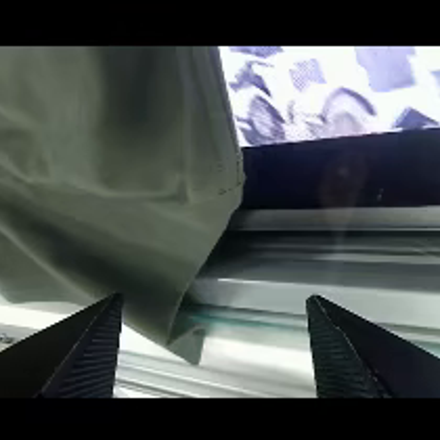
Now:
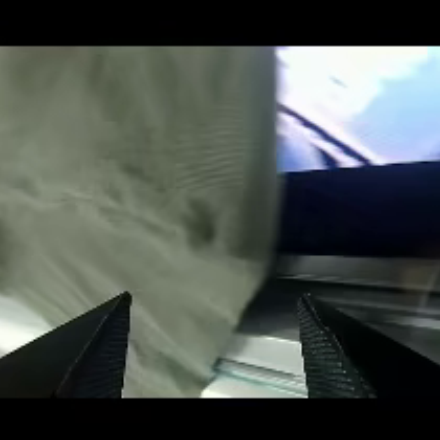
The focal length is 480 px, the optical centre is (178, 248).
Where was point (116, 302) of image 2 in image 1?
on the gripper
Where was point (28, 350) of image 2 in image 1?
on the gripper
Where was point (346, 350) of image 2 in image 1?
on the gripper
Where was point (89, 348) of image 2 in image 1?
on the gripper
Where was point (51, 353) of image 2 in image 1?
on the gripper
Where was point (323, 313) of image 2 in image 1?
on the gripper
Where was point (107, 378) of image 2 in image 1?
on the gripper
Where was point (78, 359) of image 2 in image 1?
on the gripper
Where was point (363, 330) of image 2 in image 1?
on the gripper
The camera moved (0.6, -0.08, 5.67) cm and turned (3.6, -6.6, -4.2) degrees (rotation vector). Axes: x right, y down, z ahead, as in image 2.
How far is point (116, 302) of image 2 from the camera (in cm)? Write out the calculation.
In image 1: it moves with the camera, so can't triangulate
Depth by eye ≈ 15.4 cm
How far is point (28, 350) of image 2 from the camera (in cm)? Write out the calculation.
In image 1: it moves with the camera, so can't triangulate
Depth by eye ≈ 11.7 cm
